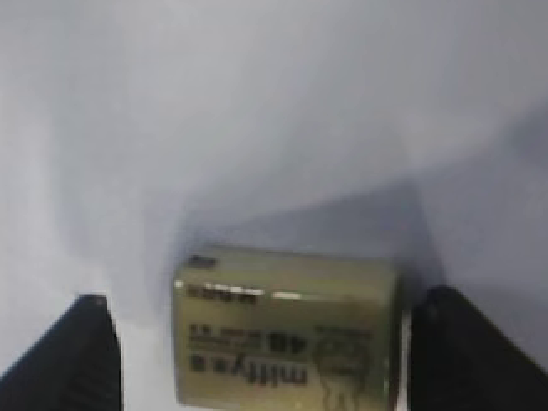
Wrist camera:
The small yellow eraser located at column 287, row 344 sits 1.2 cm from the gripper's fingertips.
